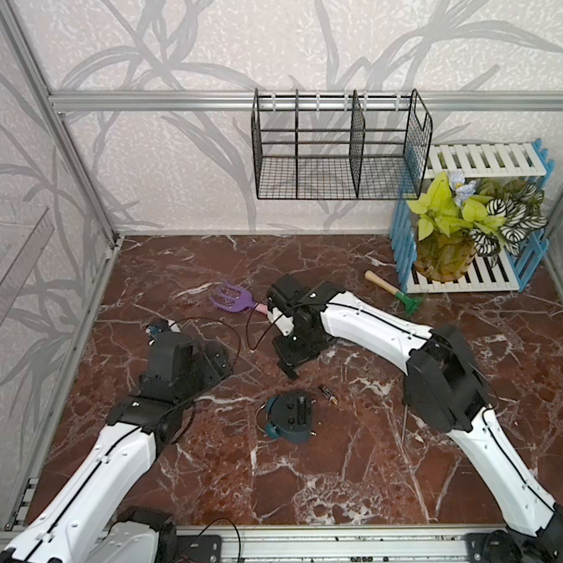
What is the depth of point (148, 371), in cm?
64.1
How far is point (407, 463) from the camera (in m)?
0.857
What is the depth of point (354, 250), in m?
1.199
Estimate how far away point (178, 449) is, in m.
0.873
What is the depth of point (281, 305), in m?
0.816
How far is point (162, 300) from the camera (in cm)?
109.7
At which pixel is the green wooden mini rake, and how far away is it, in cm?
(410, 304), 108.8 cm
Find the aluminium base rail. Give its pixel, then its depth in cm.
(242, 558), 76.5 cm
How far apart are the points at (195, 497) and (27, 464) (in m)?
0.364
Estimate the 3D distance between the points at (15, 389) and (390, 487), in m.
0.737
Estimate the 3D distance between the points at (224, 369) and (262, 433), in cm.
17.4
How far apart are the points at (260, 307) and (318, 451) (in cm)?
34.8
